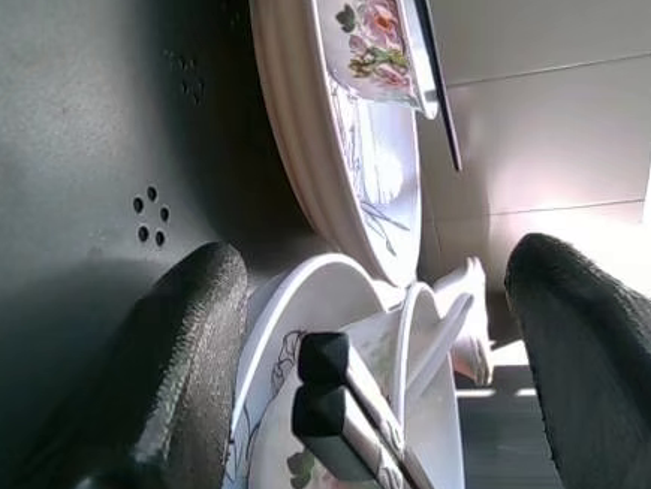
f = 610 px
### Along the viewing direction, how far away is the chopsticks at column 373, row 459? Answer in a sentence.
The camera sees the chopsticks at column 373, row 459 at a depth of 11.8cm.

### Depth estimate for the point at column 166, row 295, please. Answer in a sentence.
The point at column 166, row 295 has a depth from the camera of 8.1cm.

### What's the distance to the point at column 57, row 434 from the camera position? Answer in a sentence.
In this image, the depth of the point at column 57, row 434 is roughly 6.1cm.

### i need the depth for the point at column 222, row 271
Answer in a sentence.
In camera coordinates, the point at column 222, row 271 has a depth of 9.2cm.

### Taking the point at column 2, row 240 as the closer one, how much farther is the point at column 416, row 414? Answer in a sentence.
Taking the point at column 2, row 240 as the reference, the point at column 416, row 414 is farther away by 15.2cm.

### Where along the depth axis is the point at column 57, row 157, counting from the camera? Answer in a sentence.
The depth of the point at column 57, row 157 is 12.3cm.

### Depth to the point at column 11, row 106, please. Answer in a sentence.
The distance between the lens and the point at column 11, row 106 is 11.2cm.

